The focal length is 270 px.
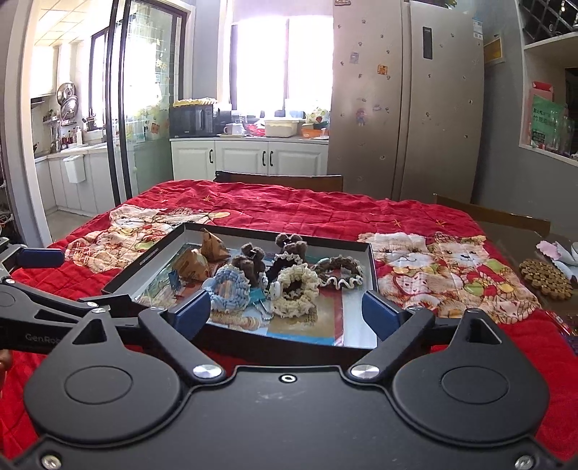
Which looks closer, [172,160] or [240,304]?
[240,304]

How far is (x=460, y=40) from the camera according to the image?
100.8 centimetres

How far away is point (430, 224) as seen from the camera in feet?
1.820

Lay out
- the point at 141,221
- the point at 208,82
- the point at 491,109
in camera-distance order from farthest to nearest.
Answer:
the point at 208,82 → the point at 491,109 → the point at 141,221

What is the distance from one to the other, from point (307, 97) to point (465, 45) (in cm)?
139.4

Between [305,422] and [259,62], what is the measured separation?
259.6cm

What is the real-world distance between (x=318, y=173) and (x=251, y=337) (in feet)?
5.763

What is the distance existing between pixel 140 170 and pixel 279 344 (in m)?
2.236

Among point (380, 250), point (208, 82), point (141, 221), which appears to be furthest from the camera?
point (208, 82)

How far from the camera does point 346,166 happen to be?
1.485m

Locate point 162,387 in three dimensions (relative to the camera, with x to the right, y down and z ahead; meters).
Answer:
(-0.027, 0.034, 0.046)

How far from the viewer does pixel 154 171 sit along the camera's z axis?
215.9 centimetres

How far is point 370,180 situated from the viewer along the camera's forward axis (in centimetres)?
147.6

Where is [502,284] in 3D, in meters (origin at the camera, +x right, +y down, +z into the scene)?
(0.363, 0.096, 0.339)

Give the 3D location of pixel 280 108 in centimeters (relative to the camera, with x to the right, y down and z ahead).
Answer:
(-5.9, -104.4, 220.8)

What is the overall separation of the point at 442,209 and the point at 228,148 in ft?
5.591

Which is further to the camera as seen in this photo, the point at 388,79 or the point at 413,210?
the point at 388,79

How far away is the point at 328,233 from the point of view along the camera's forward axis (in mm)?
511

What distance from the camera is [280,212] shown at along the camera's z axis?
0.612 meters

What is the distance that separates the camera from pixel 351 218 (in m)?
0.588

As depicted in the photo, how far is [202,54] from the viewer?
209.2 centimetres

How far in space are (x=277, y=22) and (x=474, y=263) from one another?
2463mm
